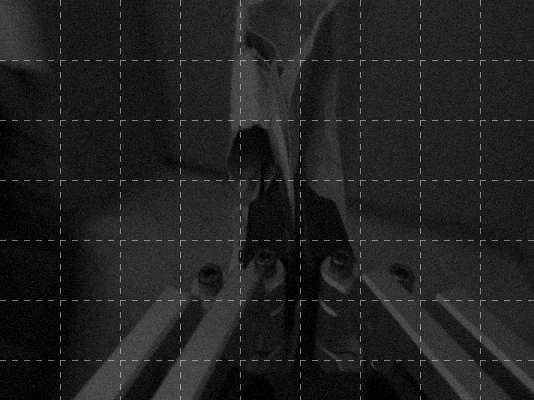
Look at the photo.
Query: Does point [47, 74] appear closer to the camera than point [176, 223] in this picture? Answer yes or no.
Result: yes
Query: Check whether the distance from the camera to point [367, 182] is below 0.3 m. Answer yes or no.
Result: no
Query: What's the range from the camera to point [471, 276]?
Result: 0.524 m
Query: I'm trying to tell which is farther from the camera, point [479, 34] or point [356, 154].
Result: point [356, 154]
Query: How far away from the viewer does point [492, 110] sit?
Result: 0.514 m
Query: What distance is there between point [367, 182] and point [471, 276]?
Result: 0.249 m
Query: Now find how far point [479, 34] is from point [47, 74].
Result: 0.803 m
